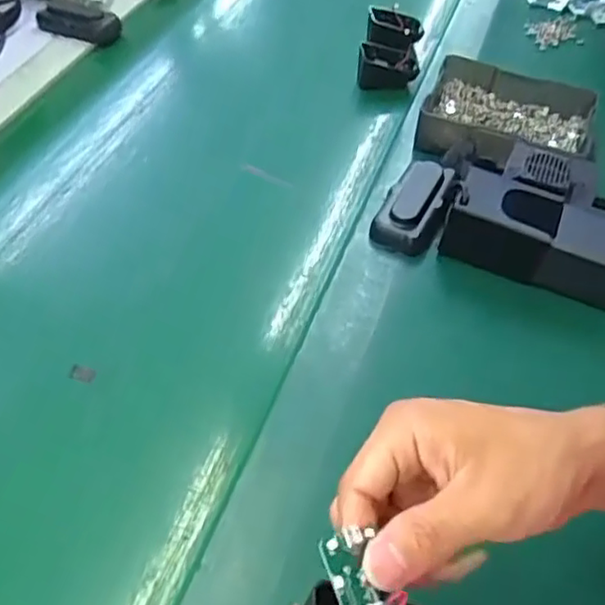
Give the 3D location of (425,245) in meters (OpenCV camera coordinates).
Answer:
(0.106, -0.051, 0.546)

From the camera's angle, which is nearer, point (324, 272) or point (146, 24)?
point (324, 272)

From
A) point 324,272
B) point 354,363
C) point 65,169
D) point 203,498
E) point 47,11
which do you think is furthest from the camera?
point 47,11

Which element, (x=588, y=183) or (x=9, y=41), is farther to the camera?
(x=9, y=41)

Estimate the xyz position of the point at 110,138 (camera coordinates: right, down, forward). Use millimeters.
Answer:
(-202, -173, 657)

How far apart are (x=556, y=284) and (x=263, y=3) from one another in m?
0.99

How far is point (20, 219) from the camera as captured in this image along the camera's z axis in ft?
1.93

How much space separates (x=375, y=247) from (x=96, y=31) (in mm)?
480

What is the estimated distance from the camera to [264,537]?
0.41 m

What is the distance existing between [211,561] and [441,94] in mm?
506

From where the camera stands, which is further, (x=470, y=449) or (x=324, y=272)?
(x=324, y=272)

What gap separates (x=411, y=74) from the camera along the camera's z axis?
70.1cm

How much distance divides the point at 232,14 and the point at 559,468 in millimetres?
1284

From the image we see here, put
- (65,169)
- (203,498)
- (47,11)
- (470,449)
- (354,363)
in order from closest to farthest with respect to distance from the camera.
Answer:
(470,449)
(203,498)
(354,363)
(65,169)
(47,11)

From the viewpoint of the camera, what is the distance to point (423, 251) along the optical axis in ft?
1.80

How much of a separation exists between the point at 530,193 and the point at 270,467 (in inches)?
12.08

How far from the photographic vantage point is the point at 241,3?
1285 mm

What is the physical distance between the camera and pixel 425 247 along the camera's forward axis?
547mm

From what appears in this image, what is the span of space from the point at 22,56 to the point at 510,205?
616 mm

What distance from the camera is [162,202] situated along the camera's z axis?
1361 mm

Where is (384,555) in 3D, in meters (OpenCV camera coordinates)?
(0.032, 0.099, 0.255)

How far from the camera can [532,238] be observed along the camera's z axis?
1.628 feet

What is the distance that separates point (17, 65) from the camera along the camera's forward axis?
757 millimetres
